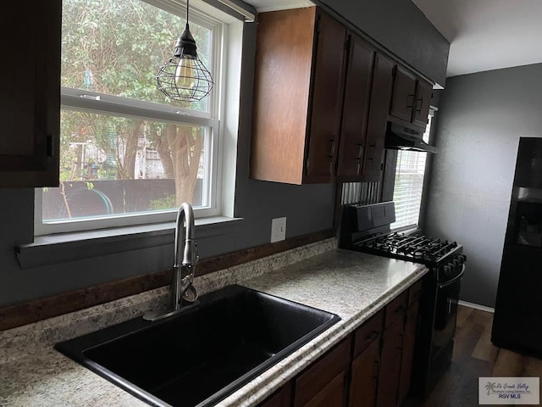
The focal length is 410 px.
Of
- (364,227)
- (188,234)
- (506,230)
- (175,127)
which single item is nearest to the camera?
(188,234)

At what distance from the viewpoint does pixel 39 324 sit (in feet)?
3.96

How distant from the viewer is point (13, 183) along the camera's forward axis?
815mm

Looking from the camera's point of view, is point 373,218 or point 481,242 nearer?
point 373,218

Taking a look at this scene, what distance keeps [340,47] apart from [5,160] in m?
1.60

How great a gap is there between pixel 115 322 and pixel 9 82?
34.6 inches

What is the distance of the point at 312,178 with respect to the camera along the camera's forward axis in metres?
1.94

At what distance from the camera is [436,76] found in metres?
3.20

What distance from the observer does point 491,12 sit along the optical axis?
277cm

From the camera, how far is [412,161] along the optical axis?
4.32 metres

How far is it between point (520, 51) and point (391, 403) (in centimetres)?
320

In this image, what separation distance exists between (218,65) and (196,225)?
0.75 meters

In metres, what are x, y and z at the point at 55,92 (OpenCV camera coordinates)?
(-0.45, -0.23, 0.86)

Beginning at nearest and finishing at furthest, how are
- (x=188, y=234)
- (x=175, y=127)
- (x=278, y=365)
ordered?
(x=278, y=365)
(x=188, y=234)
(x=175, y=127)

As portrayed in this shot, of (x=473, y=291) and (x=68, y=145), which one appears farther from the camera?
(x=473, y=291)

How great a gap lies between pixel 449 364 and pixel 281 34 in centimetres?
274

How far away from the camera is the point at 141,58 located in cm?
155

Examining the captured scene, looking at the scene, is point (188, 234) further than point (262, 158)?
No

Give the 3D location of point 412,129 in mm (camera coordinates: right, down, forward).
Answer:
(1020, -536, 2982)

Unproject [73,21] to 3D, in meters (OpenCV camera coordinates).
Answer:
(-0.63, -0.58, 1.32)

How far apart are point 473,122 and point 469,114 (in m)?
0.11

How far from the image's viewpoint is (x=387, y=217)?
336cm

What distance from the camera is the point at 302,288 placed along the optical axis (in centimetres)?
190
